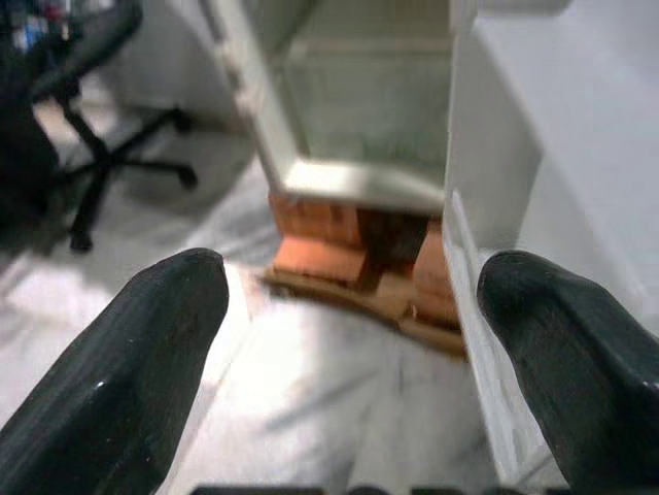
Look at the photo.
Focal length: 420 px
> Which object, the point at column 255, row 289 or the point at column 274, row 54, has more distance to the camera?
The point at column 255, row 289.
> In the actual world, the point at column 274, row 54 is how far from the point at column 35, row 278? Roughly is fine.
93 centimeters.
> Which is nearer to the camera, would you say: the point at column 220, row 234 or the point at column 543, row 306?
The point at column 543, row 306.
